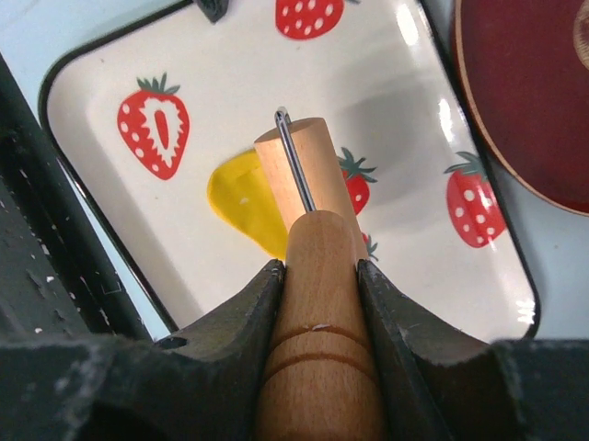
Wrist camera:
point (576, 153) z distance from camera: 31.5 cm.
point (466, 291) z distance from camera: 32.2 cm.
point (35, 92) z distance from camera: 26.9 cm.
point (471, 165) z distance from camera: 30.1 cm.
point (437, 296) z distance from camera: 32.0 cm.
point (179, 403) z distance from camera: 3.2 cm.
